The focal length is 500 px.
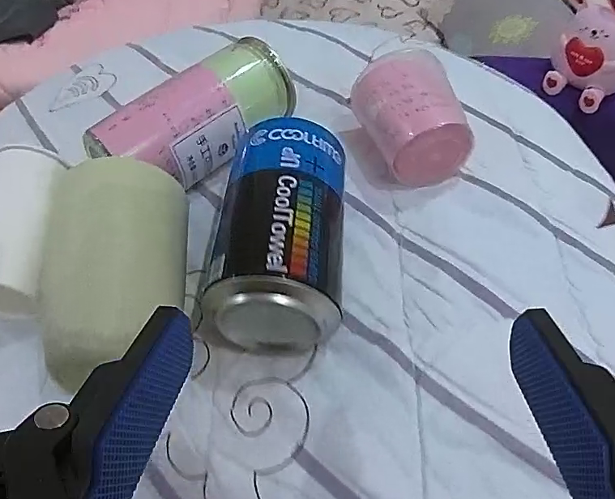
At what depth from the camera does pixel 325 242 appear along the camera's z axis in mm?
226

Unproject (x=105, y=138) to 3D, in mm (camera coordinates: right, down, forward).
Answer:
(-116, -60, 265)

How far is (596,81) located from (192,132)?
0.54 m

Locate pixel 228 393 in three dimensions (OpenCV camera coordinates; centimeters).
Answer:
(-3.8, 7.0, 23.4)

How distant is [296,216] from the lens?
0.22m

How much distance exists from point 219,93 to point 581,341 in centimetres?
25.1

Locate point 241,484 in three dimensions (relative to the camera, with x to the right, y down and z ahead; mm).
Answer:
(-30, 105, 205)

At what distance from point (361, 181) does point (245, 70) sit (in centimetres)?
10.3

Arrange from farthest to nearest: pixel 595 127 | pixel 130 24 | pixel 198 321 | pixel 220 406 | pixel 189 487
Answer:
pixel 130 24
pixel 595 127
pixel 198 321
pixel 220 406
pixel 189 487

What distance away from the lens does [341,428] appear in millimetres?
218

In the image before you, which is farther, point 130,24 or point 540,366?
point 130,24

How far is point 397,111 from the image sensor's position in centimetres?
28.2

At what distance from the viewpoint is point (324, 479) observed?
204mm

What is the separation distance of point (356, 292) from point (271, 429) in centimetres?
8.7

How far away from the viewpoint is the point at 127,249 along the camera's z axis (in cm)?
21.5

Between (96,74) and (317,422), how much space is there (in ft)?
1.22

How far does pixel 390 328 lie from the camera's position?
0.25 m

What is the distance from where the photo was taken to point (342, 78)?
387mm

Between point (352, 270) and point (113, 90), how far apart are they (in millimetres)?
278

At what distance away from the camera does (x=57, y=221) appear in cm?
23.3

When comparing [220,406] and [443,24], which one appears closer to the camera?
[220,406]

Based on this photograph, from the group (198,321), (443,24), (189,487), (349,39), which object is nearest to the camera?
(189,487)

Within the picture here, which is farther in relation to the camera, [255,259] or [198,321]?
[198,321]
